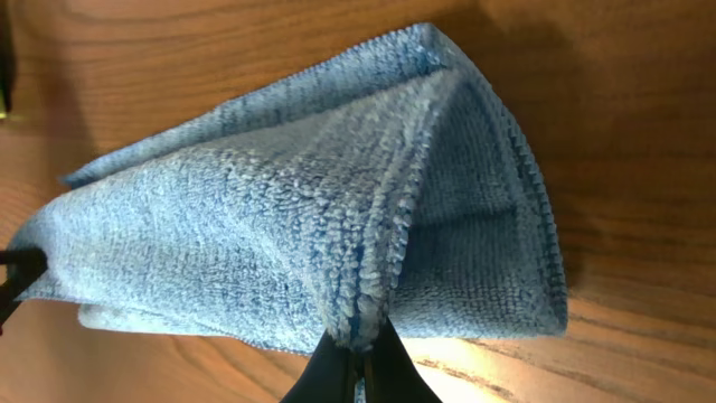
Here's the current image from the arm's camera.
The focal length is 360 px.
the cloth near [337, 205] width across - 11cm
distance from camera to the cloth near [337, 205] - 9cm
